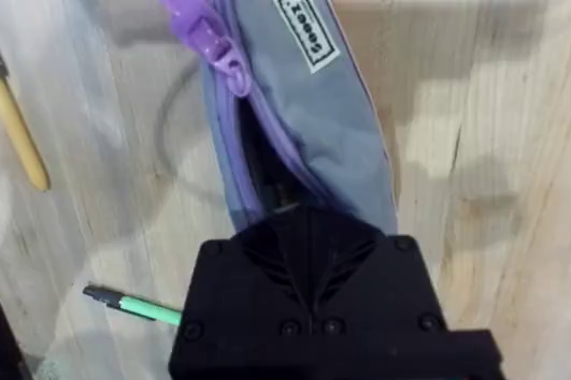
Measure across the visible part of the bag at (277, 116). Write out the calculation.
Real span ≈ 8.1 cm
Endpoints: (213, 137), (366, 89)
Span in pixels = sqrt((366 - 213)^2 + (137 - 89)^2) = 160 px
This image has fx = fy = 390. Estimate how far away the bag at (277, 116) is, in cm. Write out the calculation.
Depth = focal length * real span / span in pixels = 390 * 8.1 / 160 = 19.7 cm
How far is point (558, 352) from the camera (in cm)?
32.5
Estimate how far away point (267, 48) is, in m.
0.17
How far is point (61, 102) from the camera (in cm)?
27.1
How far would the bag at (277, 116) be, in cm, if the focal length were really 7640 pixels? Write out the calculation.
Depth = focal length * real span / span in pixels = 7640 * 8.1 / 160 = 386.8 cm
